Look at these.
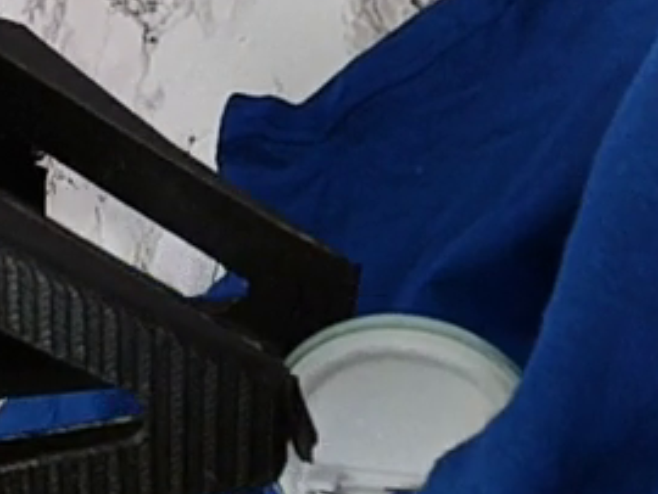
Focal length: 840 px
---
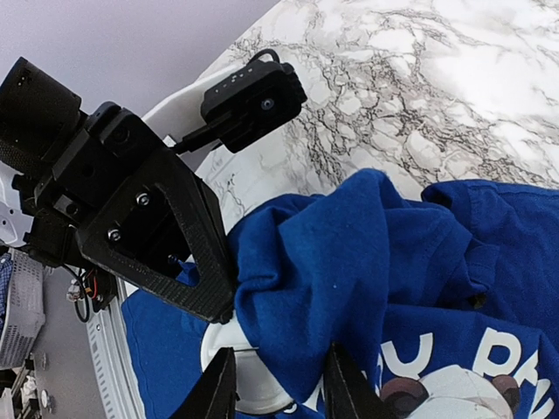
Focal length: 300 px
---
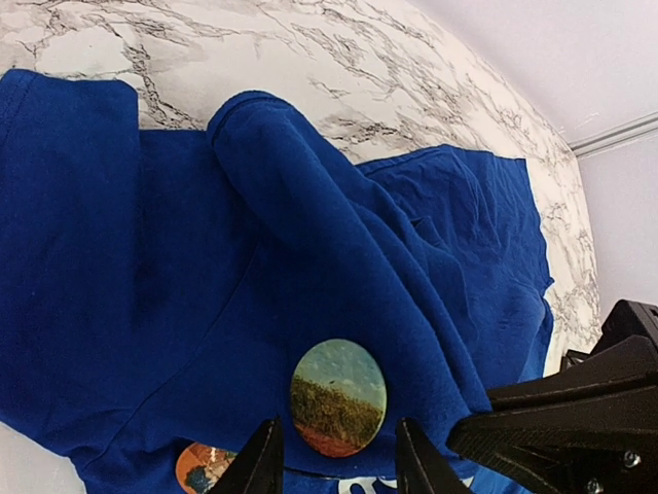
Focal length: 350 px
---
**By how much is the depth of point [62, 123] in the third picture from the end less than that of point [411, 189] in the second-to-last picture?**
9.1cm

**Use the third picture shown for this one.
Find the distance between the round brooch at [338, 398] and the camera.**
11.3cm

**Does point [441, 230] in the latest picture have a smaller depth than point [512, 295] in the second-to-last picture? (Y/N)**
N

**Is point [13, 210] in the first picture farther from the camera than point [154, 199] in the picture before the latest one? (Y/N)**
N

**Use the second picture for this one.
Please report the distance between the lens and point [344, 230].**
9.5cm

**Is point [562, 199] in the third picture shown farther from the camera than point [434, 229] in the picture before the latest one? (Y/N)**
Y

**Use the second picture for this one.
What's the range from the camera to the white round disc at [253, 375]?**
9.1cm

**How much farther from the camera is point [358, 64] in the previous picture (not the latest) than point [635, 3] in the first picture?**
7.3cm

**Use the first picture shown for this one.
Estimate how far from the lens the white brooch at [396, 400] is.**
11.1cm

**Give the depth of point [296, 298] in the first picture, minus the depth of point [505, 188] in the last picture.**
-22.7cm

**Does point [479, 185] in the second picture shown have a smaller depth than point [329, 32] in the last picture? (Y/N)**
Y

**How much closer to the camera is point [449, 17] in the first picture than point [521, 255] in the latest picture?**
9.9cm

